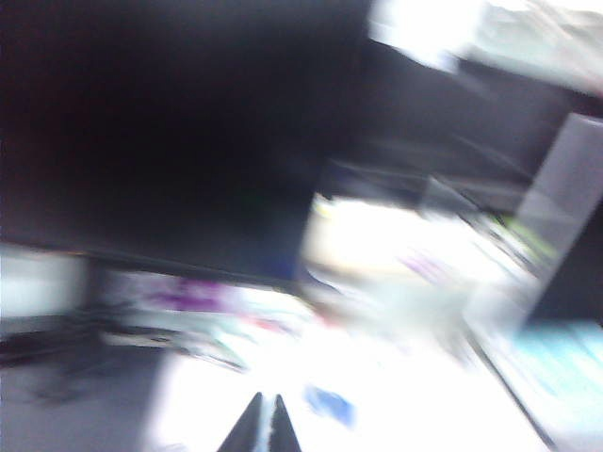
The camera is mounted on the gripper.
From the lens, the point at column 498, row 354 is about 76 centimetres away.
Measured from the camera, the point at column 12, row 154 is 38 centimetres away.
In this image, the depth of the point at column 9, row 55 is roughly 35 centimetres.
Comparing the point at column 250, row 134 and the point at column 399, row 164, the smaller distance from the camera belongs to the point at column 250, row 134.
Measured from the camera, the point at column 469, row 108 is 80 centimetres away.
